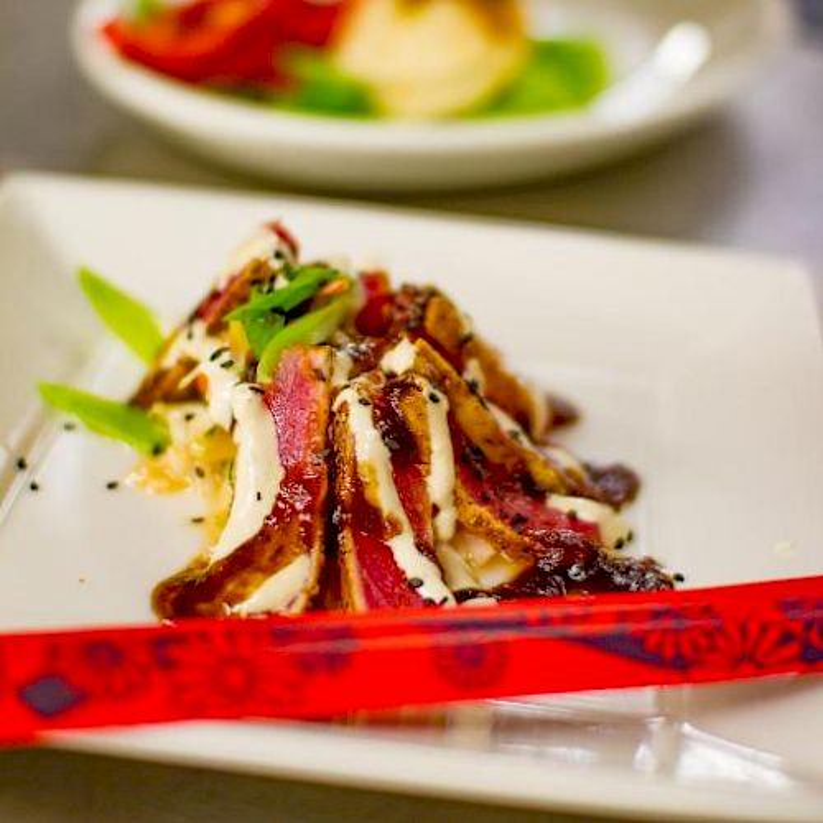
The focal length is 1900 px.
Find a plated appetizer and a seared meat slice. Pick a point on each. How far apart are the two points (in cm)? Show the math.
Plated appetizer: pixel (353, 450), depth ≈ 38.8 cm
Seared meat slice: pixel (274, 506), depth ≈ 38.8 cm
Offset across the image ≈ 2.0 cm
Depth offset = 38.8 - 38.8 = 0.0 cm
Distance = sqrt(offset across the image^2 + depth offset^2) = sqrt(2.0^2 + 0.0^2) = 2.0 cm
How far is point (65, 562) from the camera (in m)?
0.39
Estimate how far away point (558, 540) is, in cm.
39.9
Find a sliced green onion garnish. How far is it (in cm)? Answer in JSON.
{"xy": [109, 417], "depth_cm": 43.4}
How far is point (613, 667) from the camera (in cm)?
35.4
